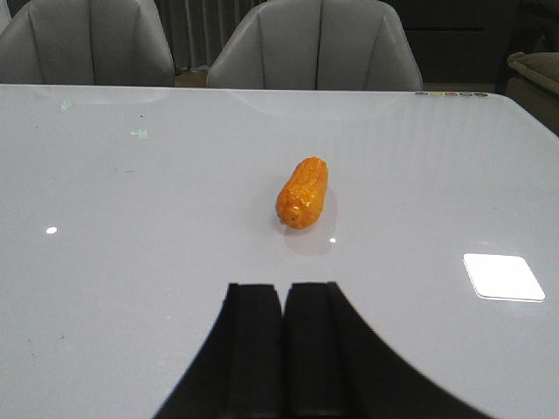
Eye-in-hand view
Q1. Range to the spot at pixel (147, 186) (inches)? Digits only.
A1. 20.6

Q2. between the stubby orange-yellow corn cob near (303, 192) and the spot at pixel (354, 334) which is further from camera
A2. stubby orange-yellow corn cob near (303, 192)

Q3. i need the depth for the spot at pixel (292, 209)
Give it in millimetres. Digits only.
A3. 418

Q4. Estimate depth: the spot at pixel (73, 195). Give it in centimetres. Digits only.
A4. 50.6

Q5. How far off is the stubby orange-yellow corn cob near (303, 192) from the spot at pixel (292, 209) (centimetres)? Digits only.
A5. 2.2

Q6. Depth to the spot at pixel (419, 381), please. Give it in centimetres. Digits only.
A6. 7.6

